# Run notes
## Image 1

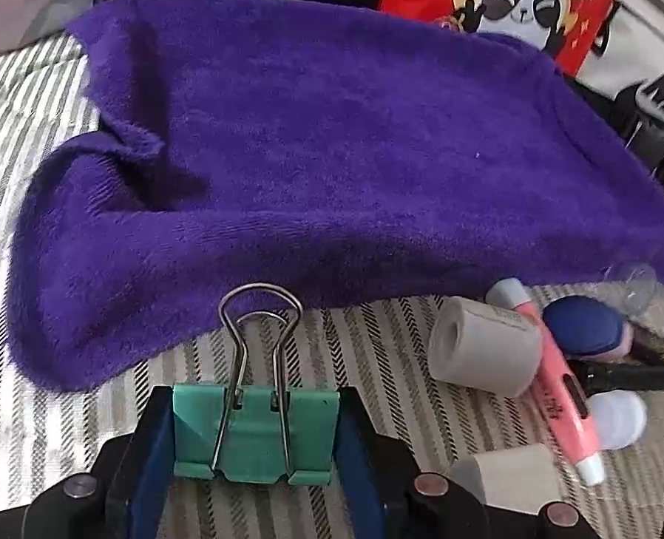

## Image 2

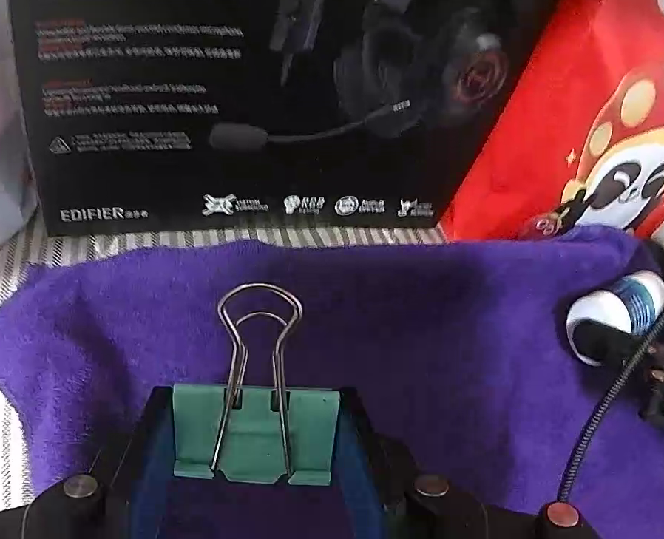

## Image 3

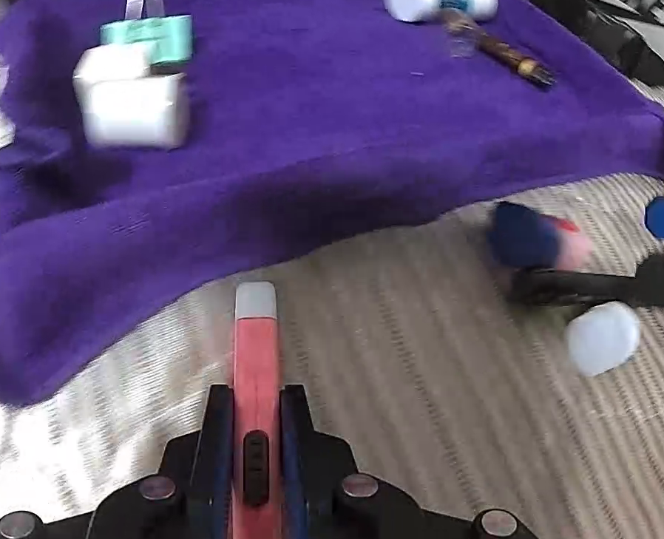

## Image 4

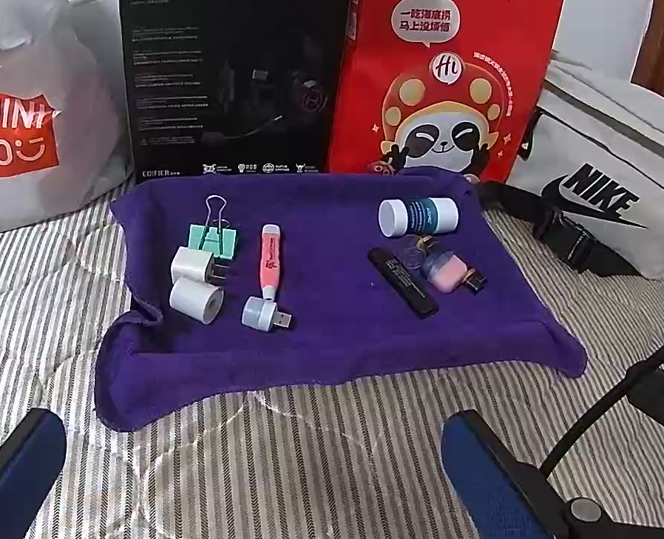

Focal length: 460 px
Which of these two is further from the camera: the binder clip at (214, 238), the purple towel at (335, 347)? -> the binder clip
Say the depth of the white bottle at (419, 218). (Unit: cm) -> 42.9 cm
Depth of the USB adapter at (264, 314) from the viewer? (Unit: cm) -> 32.6 cm
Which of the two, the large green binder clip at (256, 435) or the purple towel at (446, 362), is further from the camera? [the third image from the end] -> the purple towel
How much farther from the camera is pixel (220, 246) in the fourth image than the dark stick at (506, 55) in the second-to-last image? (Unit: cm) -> 12.7 cm
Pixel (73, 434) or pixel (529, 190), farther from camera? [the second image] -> pixel (529, 190)
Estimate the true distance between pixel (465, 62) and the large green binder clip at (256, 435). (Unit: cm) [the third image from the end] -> 16.2 cm
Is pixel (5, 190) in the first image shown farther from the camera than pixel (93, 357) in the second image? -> yes
